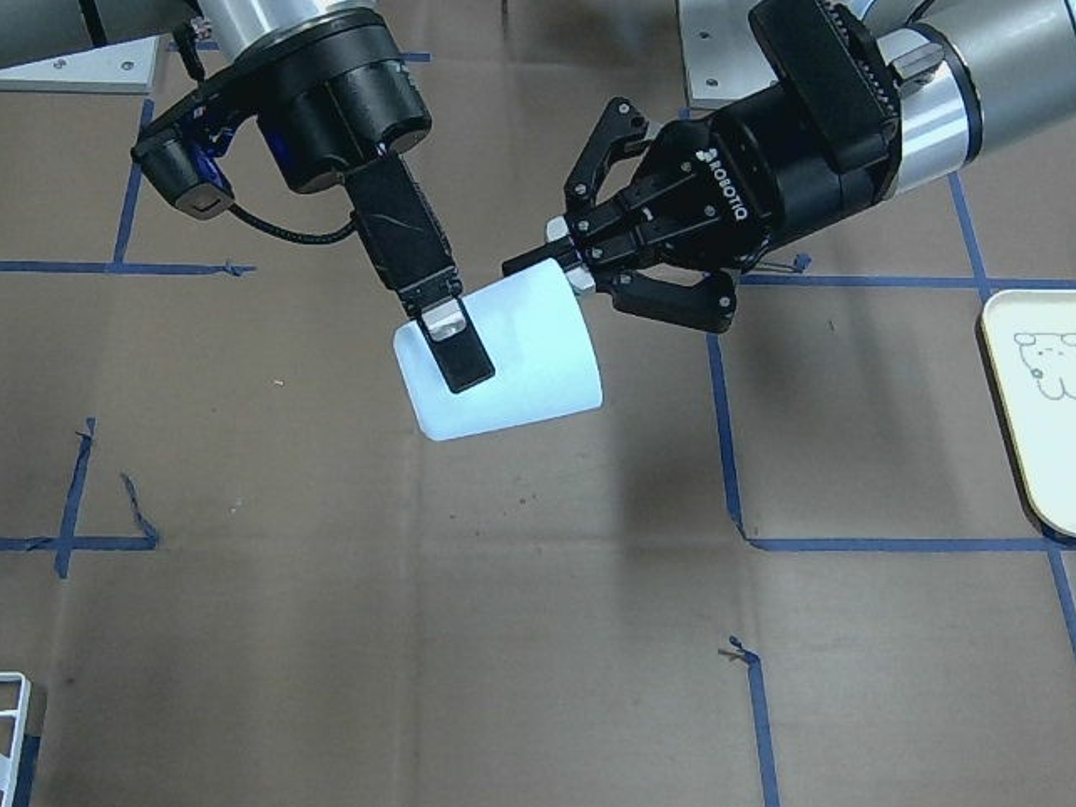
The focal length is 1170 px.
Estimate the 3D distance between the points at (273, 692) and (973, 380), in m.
0.596
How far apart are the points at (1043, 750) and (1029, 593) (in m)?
0.114
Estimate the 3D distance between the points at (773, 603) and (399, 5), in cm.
65.9
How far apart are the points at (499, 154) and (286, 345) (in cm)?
26.4
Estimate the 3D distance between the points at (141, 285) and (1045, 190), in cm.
79.3
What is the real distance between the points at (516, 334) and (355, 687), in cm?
37.0
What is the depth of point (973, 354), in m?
0.956
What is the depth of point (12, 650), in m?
0.802
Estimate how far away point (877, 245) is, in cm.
101.0
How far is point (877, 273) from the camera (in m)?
0.993
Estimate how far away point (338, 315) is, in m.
0.947
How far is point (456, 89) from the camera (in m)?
1.080
